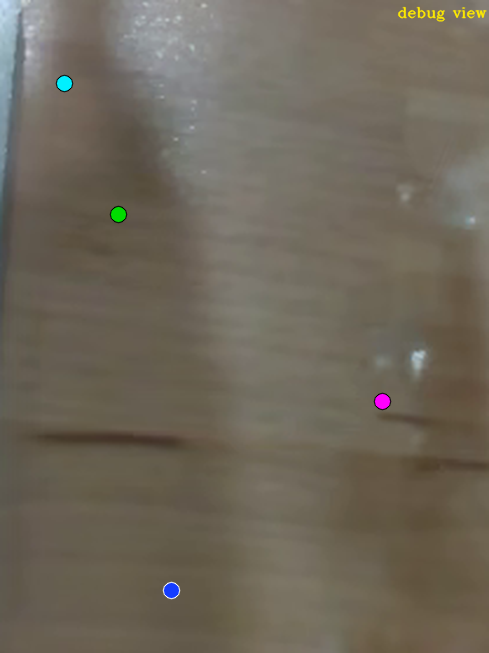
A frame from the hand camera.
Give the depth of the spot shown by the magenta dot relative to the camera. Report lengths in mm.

161

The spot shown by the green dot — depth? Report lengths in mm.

159

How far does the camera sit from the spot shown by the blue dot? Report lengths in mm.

157

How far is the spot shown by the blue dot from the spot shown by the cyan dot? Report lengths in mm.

57

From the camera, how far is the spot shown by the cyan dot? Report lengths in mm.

159

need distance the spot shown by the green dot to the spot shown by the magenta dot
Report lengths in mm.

36

